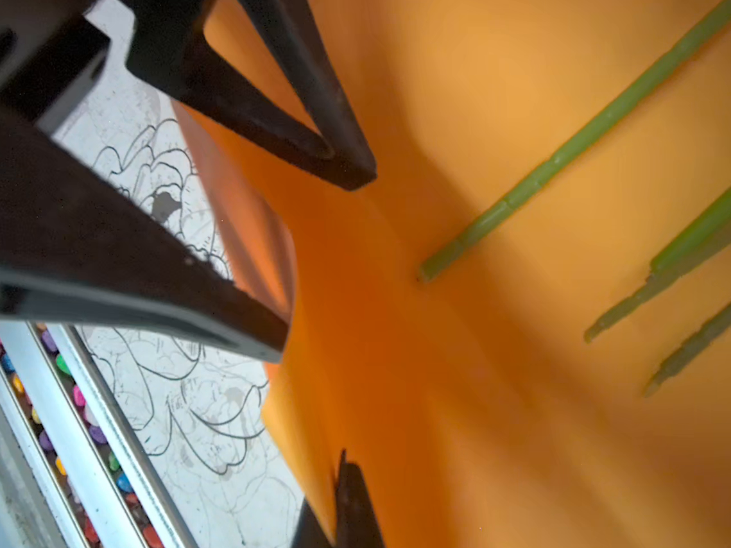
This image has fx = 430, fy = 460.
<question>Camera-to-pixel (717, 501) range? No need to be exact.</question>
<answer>About 0.13 meters</answer>
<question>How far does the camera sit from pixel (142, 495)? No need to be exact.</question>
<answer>About 0.18 meters</answer>
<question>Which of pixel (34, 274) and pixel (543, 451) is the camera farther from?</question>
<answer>Pixel (543, 451)</answer>
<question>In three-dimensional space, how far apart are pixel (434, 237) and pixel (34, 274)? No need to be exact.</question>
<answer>About 0.12 meters</answer>
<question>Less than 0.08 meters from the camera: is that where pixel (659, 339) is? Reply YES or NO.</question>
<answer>NO</answer>
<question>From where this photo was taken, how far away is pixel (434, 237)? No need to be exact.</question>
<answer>About 0.15 meters</answer>
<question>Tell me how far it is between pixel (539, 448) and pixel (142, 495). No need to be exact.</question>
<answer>About 0.16 meters</answer>
